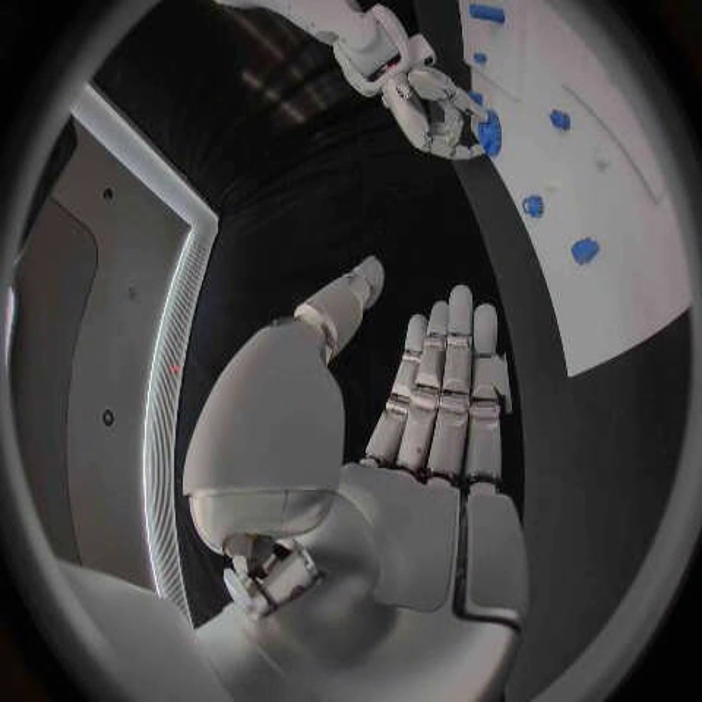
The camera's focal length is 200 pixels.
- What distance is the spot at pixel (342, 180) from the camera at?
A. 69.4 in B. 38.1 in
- B
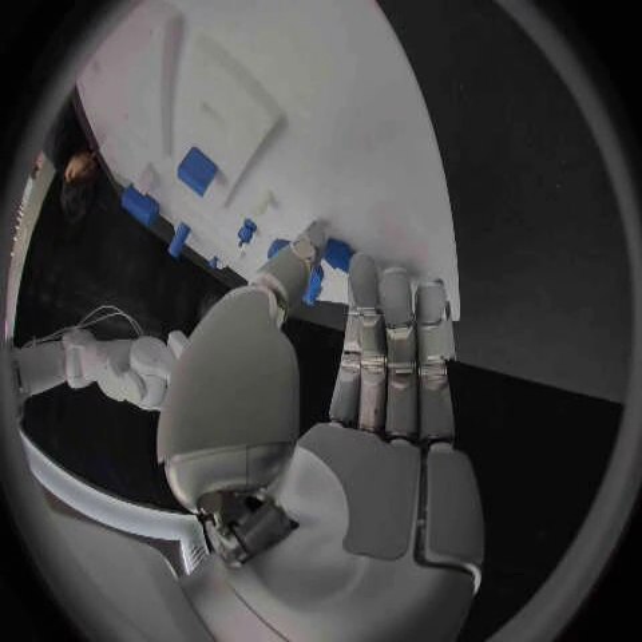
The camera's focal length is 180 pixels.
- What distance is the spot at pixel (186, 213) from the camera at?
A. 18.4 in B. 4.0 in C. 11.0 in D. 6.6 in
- D
